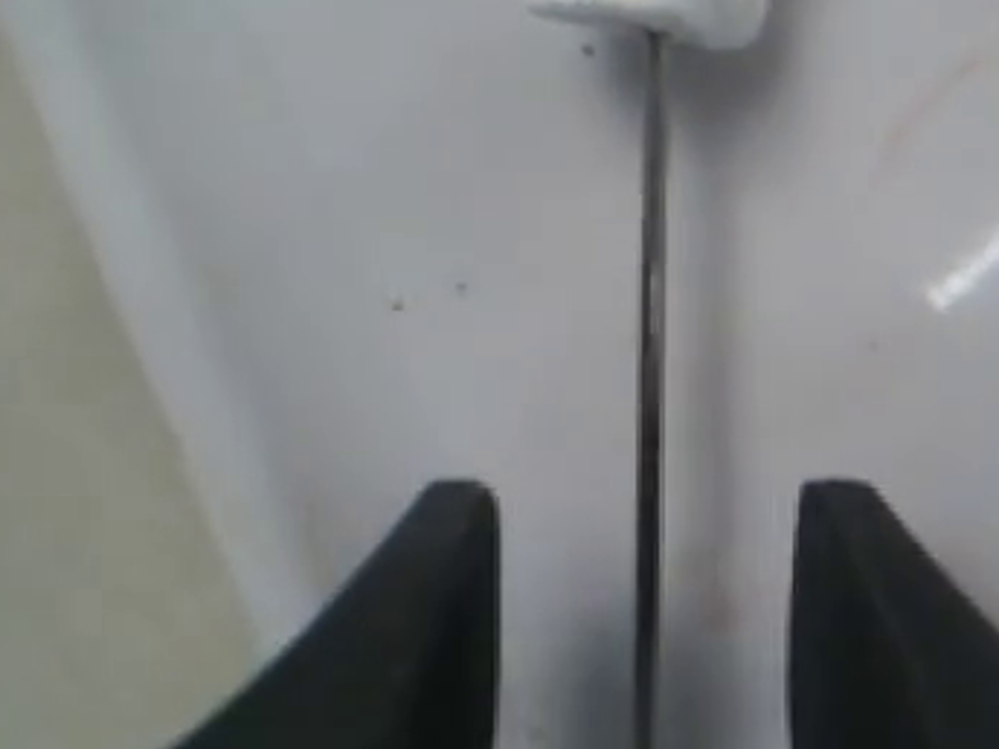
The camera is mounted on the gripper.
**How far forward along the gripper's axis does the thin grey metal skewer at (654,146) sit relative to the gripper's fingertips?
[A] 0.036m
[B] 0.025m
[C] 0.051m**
B

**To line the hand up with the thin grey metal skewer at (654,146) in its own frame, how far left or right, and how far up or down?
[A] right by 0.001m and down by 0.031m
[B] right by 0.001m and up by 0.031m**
B

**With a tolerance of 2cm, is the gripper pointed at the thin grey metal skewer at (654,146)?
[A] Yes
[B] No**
B

